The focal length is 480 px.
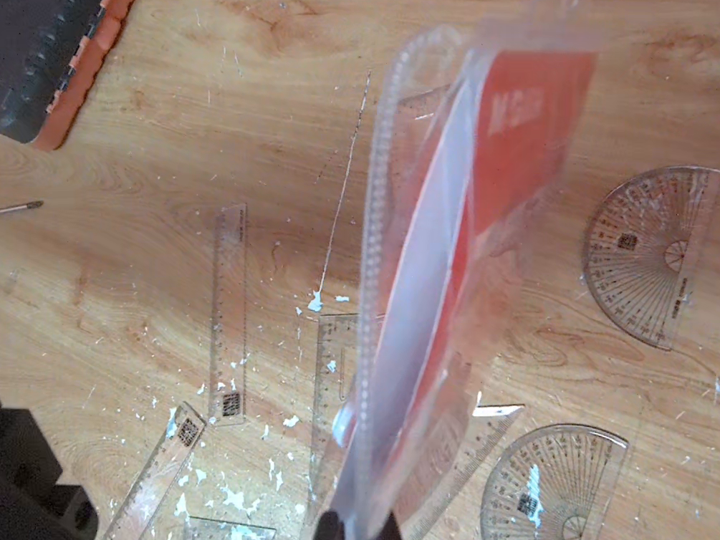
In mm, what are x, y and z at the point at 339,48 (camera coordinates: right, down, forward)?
(-17, -173, 398)

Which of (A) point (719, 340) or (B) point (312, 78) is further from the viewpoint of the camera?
(B) point (312, 78)

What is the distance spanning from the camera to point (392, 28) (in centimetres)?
38.3

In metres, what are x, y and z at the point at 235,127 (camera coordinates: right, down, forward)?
(-0.110, -0.117, 0.421)

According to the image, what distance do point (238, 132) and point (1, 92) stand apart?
0.261 meters

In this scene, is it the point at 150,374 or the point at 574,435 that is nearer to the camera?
the point at 574,435

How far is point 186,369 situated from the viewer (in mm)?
374

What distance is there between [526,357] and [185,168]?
32.3cm

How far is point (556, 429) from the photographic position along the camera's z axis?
267mm

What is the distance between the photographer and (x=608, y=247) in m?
0.281

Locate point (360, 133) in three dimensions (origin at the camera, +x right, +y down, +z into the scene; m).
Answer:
(0.000, -0.098, 0.368)

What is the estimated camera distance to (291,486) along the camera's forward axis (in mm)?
316

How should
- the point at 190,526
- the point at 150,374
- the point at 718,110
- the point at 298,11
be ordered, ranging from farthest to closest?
the point at 298,11 > the point at 150,374 > the point at 190,526 > the point at 718,110

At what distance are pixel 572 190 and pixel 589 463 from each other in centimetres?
14.7

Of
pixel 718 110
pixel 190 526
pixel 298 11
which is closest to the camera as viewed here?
pixel 718 110

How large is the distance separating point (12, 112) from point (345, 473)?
532mm

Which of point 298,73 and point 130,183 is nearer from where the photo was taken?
point 298,73

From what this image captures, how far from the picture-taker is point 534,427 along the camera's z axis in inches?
10.69

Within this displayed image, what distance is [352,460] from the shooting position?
0.092m

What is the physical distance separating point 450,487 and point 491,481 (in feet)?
0.077

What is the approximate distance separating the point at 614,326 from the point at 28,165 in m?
0.585

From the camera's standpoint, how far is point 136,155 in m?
0.461

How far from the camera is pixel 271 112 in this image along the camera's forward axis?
40.9 centimetres
